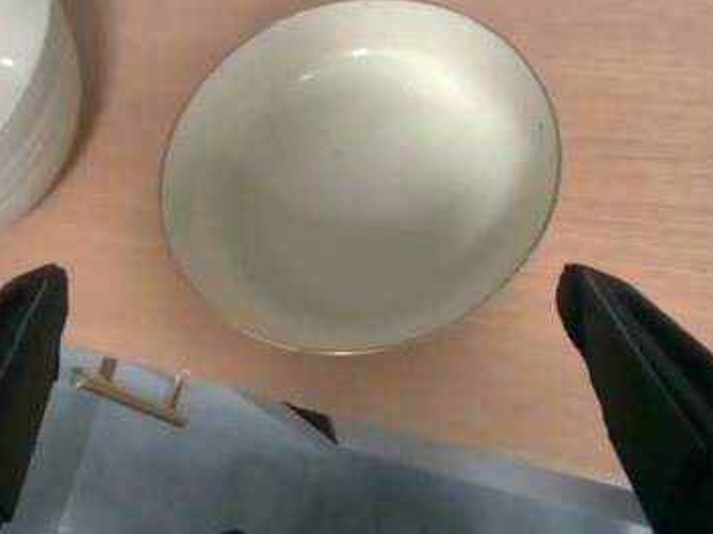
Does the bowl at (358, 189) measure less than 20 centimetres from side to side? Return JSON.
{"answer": true}
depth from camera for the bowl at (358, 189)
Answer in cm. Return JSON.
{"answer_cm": 27.9}
